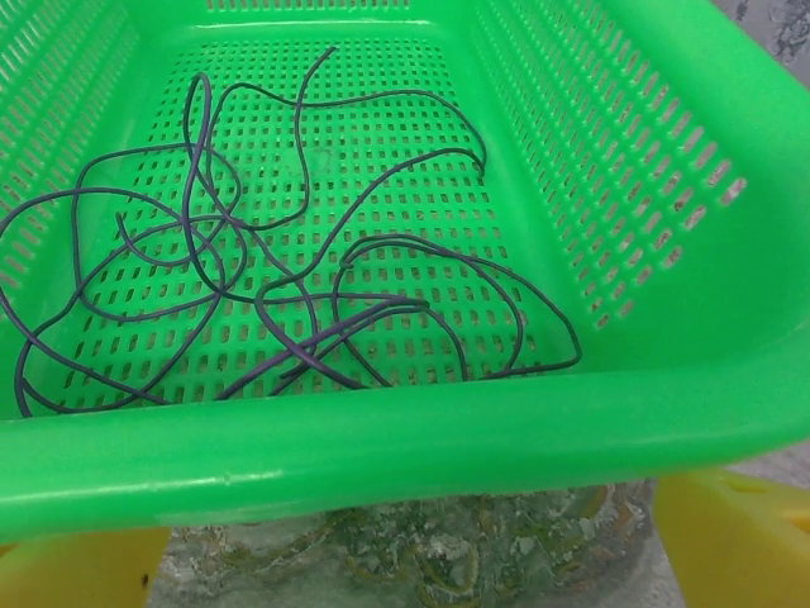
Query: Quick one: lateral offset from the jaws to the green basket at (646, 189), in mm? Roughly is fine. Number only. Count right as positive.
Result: +72
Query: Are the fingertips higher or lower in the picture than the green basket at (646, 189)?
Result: lower
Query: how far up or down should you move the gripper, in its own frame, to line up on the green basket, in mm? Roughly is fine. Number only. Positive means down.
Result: -40
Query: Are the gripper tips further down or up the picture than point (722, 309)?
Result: down
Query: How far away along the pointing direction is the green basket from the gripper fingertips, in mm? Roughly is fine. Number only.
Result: 80
